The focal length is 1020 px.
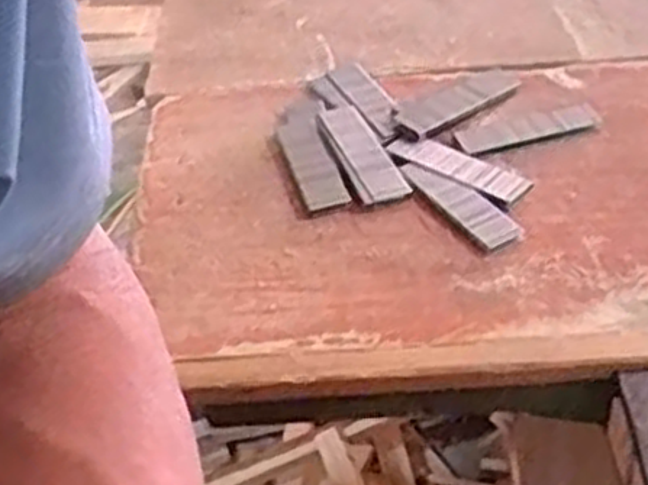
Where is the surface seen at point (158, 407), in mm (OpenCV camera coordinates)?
(-50, 50, 305)

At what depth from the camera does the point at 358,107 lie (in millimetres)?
645

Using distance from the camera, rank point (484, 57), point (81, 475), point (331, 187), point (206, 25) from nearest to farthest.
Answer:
point (81, 475)
point (331, 187)
point (484, 57)
point (206, 25)

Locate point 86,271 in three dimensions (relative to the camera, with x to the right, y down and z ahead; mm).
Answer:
(-75, 9, 320)

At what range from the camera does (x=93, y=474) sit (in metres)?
0.284

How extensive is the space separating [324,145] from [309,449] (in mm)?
723

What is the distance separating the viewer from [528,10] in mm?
751

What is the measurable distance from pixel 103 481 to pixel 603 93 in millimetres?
463

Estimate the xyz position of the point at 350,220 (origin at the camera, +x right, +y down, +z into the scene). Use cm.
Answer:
(1.4, -1.2, 56.3)

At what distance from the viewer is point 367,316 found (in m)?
0.509

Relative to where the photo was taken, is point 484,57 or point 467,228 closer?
point 467,228

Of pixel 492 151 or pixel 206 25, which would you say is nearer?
pixel 492 151

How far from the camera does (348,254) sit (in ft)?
1.791

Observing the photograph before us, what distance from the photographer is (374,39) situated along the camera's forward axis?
73.1 centimetres

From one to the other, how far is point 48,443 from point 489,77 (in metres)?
0.452

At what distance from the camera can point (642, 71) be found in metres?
0.656

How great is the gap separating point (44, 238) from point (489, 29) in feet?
1.588

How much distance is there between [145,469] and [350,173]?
1.056ft

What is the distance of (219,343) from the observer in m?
0.504

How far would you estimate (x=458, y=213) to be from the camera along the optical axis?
1.826 feet

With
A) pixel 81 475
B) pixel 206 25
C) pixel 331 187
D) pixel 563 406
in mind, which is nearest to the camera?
pixel 81 475

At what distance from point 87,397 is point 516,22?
20.80 inches
